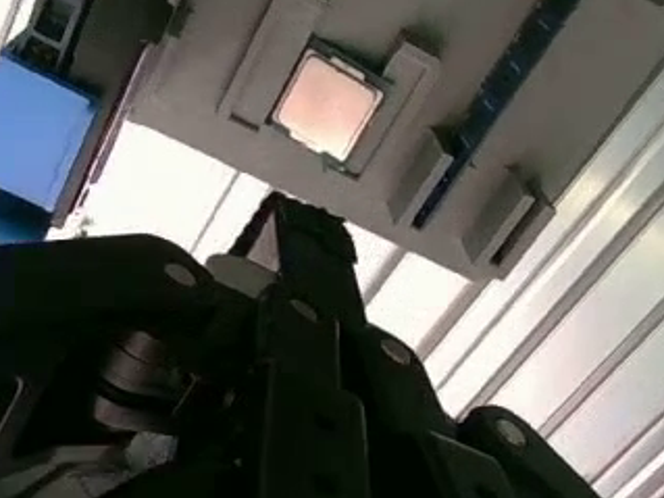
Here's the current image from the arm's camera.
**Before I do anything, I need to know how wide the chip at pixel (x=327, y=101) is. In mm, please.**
31 millimeters

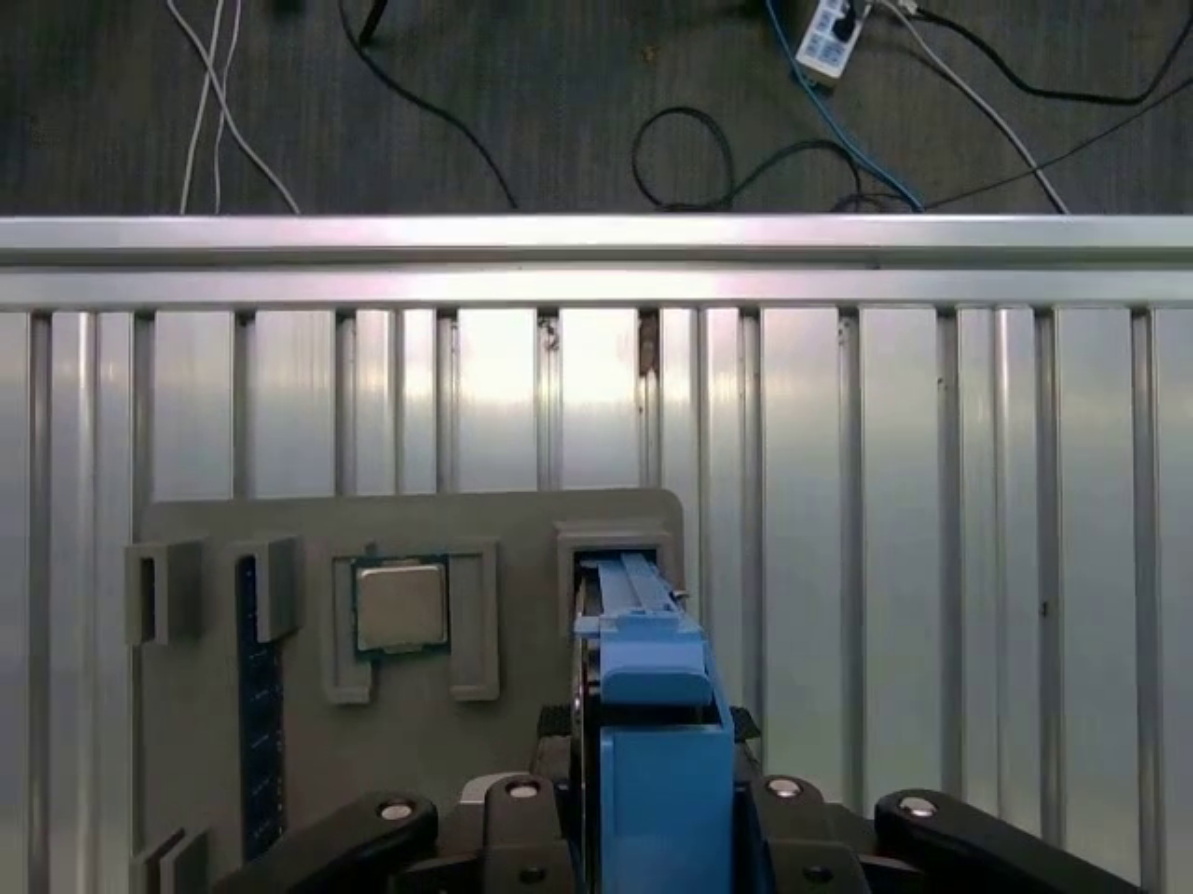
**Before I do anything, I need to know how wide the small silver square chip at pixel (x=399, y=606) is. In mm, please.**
32 millimeters

